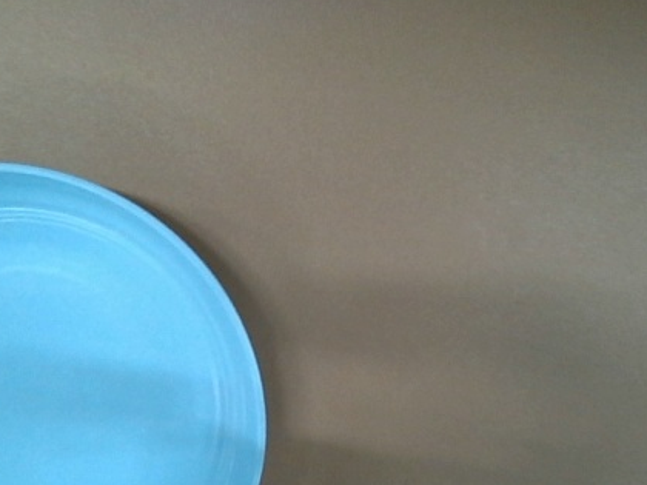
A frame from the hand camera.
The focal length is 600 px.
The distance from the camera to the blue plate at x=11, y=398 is 23.2 centimetres.
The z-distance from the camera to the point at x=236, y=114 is 23.9 centimetres.
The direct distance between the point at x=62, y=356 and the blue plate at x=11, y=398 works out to 2.8 centimetres.
